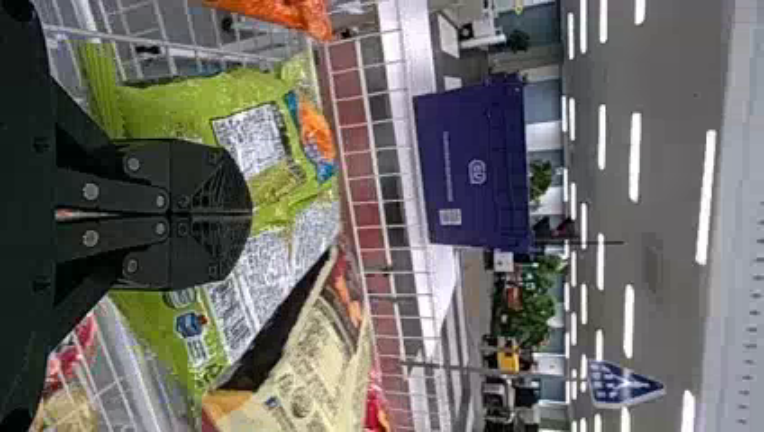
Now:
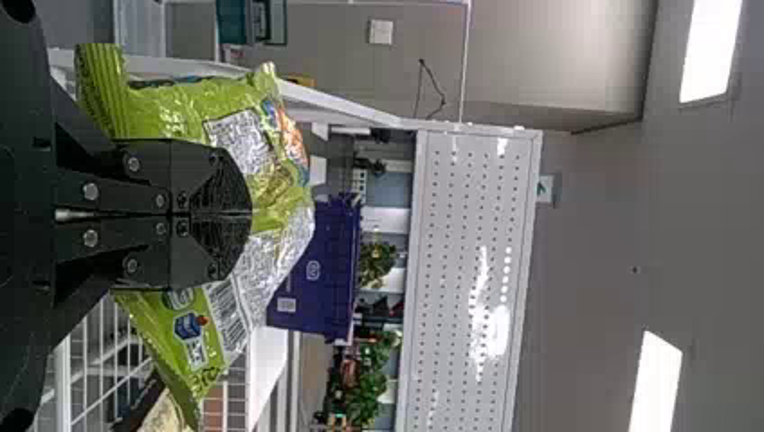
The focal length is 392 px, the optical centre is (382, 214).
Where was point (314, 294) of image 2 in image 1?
[482, 201]
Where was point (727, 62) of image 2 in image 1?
out of view
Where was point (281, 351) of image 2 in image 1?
[450, 273]
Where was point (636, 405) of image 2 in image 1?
out of view
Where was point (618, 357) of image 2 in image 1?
out of view
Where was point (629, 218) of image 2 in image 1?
out of view
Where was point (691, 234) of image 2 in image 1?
out of view
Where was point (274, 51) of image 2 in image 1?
out of view
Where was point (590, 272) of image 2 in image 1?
out of view
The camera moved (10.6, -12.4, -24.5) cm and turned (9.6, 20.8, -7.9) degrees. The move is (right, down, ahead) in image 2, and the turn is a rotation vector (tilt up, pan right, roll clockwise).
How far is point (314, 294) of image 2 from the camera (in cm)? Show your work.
In image 1: (482, 201)
Lens distortion: small
With the camera's turn undone = (482, 201) rotated by (-9.6, -20.8, 7.9) degrees = (334, 271)
Parallax in y = 271 - 294 = -23 px
Pixels from centre = 271 - 214 = 57 px
Depth = (focal length × move down - pixels from centre × move ahead) / parallax = (392 × (-12.4) - 57 × (-24.5)) / (-23) = (-4860.8 - (-1396.5)) / (-23) = -3464.3 / (-23) = 150.6 cm
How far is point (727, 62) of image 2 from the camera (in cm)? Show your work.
In image 1: out of view, so can't triangulate
Depth ≈ 170.3 cm
